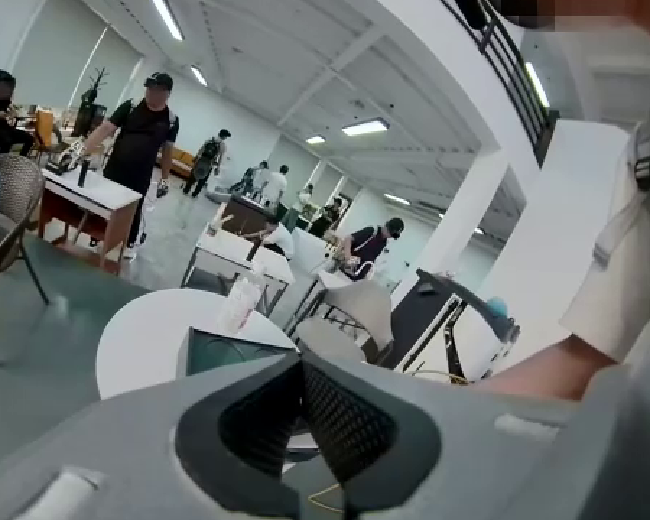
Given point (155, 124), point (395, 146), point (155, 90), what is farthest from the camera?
point (395, 146)

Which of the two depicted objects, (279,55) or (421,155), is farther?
(421,155)

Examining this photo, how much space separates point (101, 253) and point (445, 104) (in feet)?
11.086

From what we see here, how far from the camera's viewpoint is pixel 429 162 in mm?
3144

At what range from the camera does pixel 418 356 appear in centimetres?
130.9

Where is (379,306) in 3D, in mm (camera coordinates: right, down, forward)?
(345, 299, 1367)

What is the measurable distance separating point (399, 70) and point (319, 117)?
8.111 feet

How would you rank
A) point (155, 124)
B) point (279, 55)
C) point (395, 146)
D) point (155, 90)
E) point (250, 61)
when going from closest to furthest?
point (155, 90) → point (155, 124) → point (279, 55) → point (250, 61) → point (395, 146)

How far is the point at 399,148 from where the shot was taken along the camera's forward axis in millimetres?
3642

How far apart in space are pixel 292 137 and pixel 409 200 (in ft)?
9.633

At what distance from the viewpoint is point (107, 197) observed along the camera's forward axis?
973 millimetres

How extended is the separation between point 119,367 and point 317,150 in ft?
16.520

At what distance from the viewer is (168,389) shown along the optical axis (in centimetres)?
6.1

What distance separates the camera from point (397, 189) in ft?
14.590

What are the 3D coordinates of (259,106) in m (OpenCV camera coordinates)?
(-1.461, -3.558, 4.195)

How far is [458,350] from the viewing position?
118.2cm

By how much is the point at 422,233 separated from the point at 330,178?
2.271 metres

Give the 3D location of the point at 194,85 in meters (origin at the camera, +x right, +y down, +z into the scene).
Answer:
(-2.933, -4.007, 3.594)

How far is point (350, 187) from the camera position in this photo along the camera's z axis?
14.799 feet

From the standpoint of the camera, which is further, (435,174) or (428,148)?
(435,174)

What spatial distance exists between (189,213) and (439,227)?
3853 millimetres

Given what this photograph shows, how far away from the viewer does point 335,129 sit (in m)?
4.148

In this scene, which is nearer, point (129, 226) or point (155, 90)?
point (155, 90)
